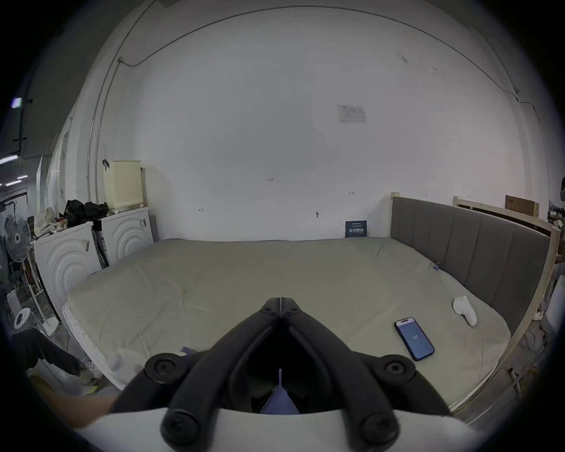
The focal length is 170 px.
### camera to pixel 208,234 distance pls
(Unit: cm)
About 140.2 centimeters

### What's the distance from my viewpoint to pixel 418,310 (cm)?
About 37.7 centimeters

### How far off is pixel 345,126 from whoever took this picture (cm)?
About 108.3 centimeters

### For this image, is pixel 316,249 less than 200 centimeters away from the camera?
Yes

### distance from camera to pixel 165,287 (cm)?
About 60.8 centimeters

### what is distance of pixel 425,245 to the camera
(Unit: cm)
About 66.9 centimeters

